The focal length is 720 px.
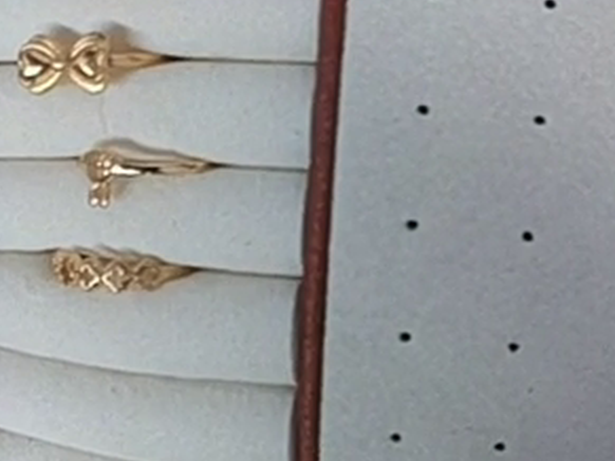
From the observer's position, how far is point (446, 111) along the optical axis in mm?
86

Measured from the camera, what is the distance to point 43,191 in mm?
102

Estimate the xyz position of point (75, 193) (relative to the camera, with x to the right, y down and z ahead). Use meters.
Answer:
(-0.033, -0.006, 0.101)

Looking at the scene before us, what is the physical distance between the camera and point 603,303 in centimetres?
8.5

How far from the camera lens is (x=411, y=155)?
0.288ft

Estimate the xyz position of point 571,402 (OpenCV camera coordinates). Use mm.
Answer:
(34, 22, 88)

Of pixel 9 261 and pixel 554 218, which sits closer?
pixel 554 218

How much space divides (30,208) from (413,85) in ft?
0.189

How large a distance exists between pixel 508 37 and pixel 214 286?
50 mm

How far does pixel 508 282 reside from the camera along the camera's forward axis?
0.287 ft

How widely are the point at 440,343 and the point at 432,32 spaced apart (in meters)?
0.039

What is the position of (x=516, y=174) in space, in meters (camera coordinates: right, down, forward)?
(0.025, -0.007, 0.085)

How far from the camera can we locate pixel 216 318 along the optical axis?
97 mm

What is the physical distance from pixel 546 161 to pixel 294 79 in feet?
0.109

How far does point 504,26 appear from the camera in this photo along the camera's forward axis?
0.082 metres

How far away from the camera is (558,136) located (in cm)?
8.3

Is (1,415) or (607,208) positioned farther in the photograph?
(1,415)

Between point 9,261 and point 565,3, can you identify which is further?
point 9,261

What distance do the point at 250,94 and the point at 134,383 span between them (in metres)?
0.045

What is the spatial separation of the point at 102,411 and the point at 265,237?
0.123 ft

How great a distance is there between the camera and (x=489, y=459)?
0.302 ft
